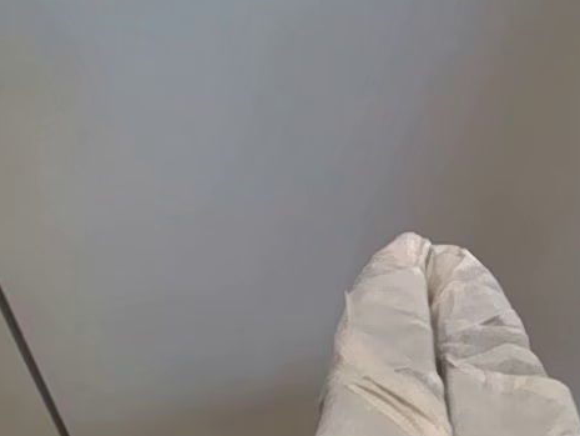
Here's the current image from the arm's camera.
Operator: Point (263, 394) from point (389, 216), distance?
1. 0.070 metres
2. 0.034 metres
3. 0.145 metres
4. 0.298 metres
Robot: 3
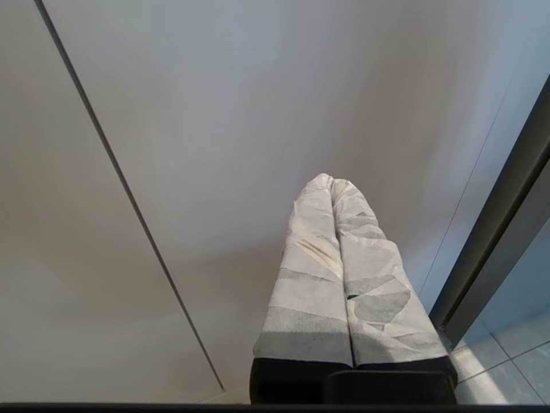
Operator: Point (7, 307) from point (79, 330), distance?
1. 0.098 metres
2. 0.269 metres
3. 0.162 metres
4. 0.059 metres
Robot: 1
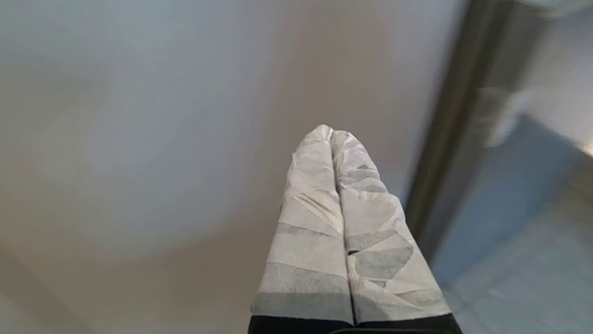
Operator: Point (573, 200) from point (142, 211), distance?
1. 0.633 metres
2. 1.325 metres
3. 2.771 metres
Robot: 2
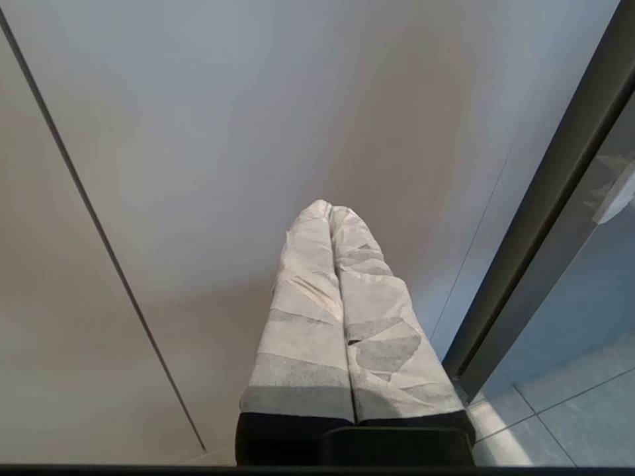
Operator: Point (245, 182) from point (518, 151), distance?
1. 0.377 metres
2. 0.211 metres
Robot: 1
